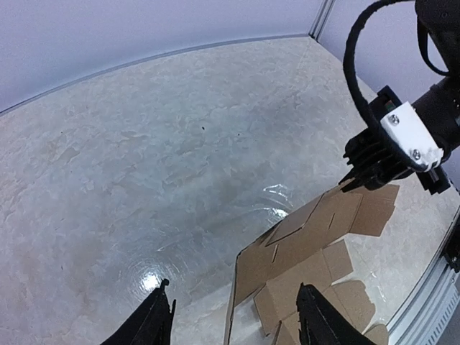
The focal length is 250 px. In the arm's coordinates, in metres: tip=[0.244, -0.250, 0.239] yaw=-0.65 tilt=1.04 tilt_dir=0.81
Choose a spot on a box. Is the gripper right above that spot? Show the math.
Box: at (295, 253)
Spot straight below the gripper: (197, 312)
Error right in the picture ~ 0.118 m
Error up in the picture ~ 0.072 m
Picture right, in the arm's axes = (cos(yaw), sin(yaw)) = (cos(-0.65), sin(-0.65)) = (0.796, -0.605)
Picture up, in the arm's axes = (-sin(yaw), cos(yaw)) = (0.605, 0.796)
Move = error right * picture right + error up * picture up = 0.118 * (0.796, -0.605) + 0.072 * (0.605, 0.796) = (0.137, -0.014) m
Target = tip + move = (0.244, -0.250) + (0.137, -0.014) = (0.381, -0.264) m
Distance to move = sqrt(0.137**2 + (-0.014)**2) = 0.138 m
Lined up (within 0.02 m)? 0.138 >= 0.02, so no
